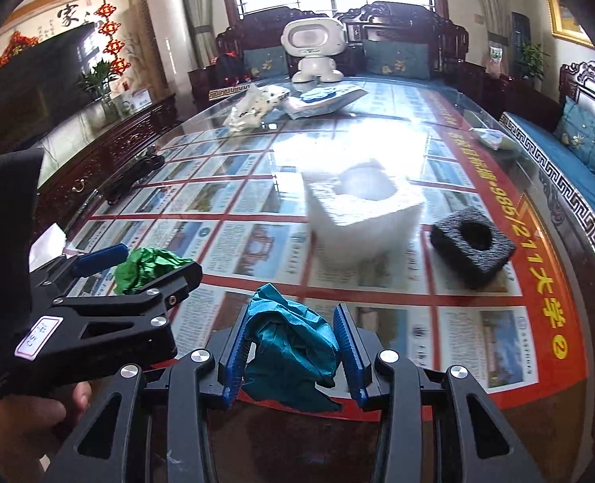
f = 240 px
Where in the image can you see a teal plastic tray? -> teal plastic tray not visible
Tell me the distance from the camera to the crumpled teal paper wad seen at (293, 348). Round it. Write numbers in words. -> nine centimetres
